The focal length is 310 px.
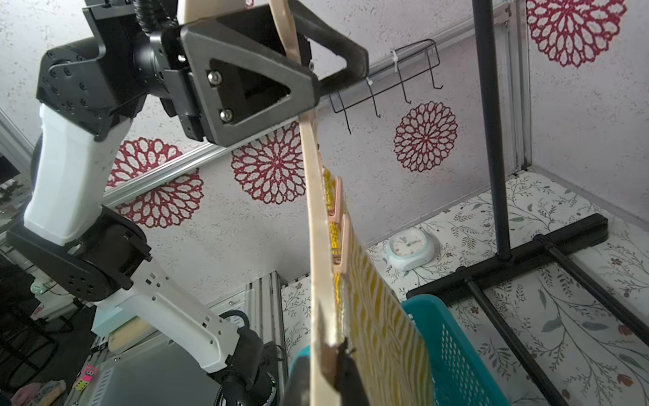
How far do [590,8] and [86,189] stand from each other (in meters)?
0.797

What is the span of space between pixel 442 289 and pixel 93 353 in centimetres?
99.2

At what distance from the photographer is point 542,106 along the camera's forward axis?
0.730 metres

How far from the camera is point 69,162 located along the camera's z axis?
29.3 centimetres

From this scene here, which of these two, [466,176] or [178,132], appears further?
[466,176]

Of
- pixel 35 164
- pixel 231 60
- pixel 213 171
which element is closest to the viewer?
pixel 231 60

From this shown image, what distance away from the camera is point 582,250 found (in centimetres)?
58.4

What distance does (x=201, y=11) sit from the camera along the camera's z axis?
18.0 cm

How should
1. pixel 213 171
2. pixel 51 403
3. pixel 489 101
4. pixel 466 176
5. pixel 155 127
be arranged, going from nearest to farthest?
pixel 489 101 → pixel 155 127 → pixel 213 171 → pixel 466 176 → pixel 51 403

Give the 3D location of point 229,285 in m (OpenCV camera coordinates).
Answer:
(-0.263, 0.212, 0.872)

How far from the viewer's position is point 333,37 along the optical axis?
0.210m

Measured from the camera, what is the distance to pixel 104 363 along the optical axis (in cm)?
86.6

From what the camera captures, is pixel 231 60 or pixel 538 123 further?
pixel 538 123

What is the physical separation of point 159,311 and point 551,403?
1.785 feet

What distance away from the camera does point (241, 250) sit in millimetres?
828

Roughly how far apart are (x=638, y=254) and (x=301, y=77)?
0.683 m

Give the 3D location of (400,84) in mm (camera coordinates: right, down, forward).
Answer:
(174, -251, 707)

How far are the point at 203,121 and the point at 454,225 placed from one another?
0.688 m

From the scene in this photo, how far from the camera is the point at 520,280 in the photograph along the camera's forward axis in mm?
587

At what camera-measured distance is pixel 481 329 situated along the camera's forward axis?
1.800 feet

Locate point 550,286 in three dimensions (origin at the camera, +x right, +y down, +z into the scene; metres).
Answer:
(0.402, 0.138, 0.556)

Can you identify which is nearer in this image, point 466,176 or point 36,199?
point 36,199

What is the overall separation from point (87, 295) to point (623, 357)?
0.731 m
